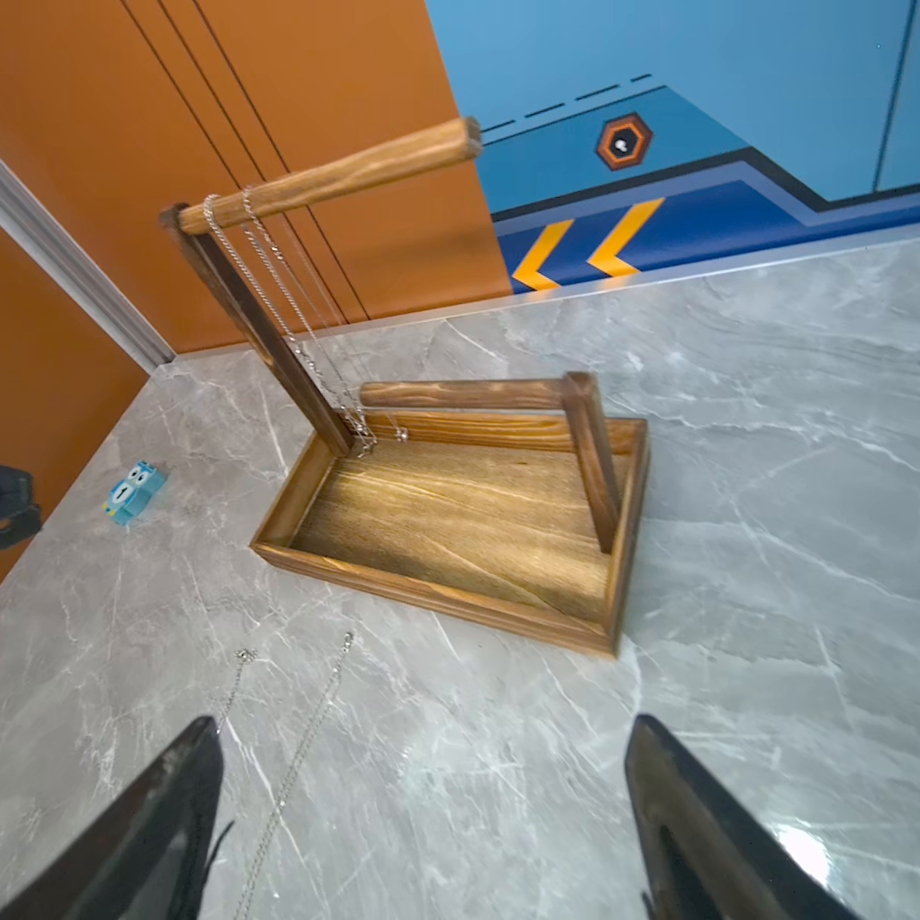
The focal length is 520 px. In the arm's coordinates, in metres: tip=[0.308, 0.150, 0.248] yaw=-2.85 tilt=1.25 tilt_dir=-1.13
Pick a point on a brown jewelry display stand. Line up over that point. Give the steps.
Brown jewelry display stand: pixel (477, 522)
Where the gripper would land: (614, 885)
Error right in the picture ~ -0.056 m
Error up in the picture ~ 0.212 m
Picture right, in the arm's axes = (cos(yaw), sin(yaw)) = (cos(-2.85), sin(-2.85)) = (-0.958, -0.287)
Picture up, in the arm's axes = (-sin(yaw), cos(yaw)) = (0.287, -0.958)
Move = error right * picture right + error up * picture up = -0.056 * (-0.958, -0.287) + 0.212 * (0.287, -0.958) = (0.114, -0.187) m
New position = tip + move = (0.308, 0.150) + (0.114, -0.187) = (0.422, -0.037) m
Length of the move = sqrt(0.114**2 + (-0.187)**2) = 0.219 m
Lined up already (within 0.02 m)? 0.219 >= 0.02, so no
